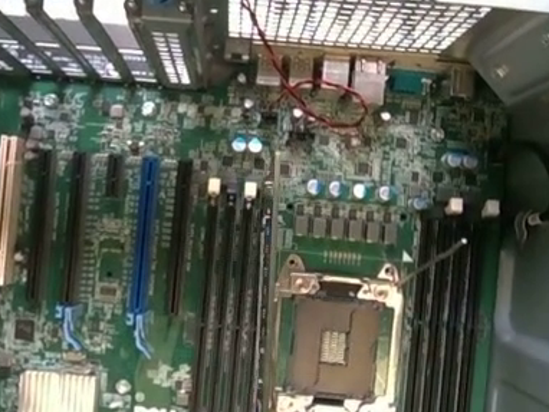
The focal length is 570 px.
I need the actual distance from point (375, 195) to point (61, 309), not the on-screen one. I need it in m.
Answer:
0.193
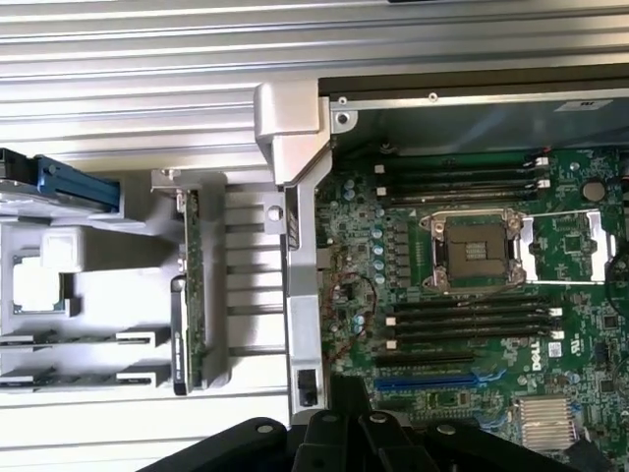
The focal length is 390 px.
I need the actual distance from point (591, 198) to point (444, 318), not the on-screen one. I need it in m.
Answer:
0.177
